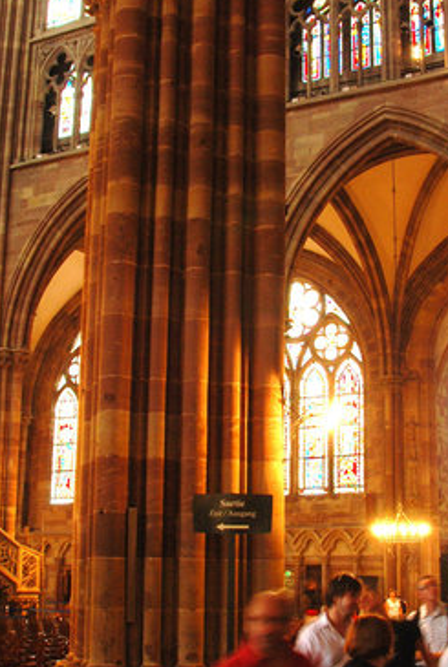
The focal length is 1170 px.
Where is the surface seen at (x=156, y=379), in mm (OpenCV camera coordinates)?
(-561, 381, 9787)

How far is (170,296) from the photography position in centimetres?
1002

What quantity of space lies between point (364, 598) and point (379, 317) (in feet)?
64.1

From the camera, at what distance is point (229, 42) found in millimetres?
10695

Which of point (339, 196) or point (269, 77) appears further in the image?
point (339, 196)

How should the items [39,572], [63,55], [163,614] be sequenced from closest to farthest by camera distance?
[163,614], [39,572], [63,55]

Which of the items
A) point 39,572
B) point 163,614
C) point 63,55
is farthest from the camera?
point 63,55

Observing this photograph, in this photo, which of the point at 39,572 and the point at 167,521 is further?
the point at 39,572

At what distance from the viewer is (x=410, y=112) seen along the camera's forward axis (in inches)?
796

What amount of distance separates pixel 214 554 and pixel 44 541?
65.2 ft

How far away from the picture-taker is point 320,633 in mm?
6096

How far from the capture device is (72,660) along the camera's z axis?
969cm

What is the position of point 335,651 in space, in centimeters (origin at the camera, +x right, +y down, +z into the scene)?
(58, 165, 604)

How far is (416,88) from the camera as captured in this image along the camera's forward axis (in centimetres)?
2038

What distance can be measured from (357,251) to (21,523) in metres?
10.8

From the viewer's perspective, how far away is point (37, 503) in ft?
97.5

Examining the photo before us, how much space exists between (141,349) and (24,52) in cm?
1620

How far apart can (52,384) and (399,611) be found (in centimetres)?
1620

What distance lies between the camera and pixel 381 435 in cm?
2581

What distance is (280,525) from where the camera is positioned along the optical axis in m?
9.97

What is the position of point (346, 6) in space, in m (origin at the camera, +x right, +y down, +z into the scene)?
(2.30, -6.13, 21.66)

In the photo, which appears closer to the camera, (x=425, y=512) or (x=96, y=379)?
(x=96, y=379)

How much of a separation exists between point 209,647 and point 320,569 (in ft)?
57.5
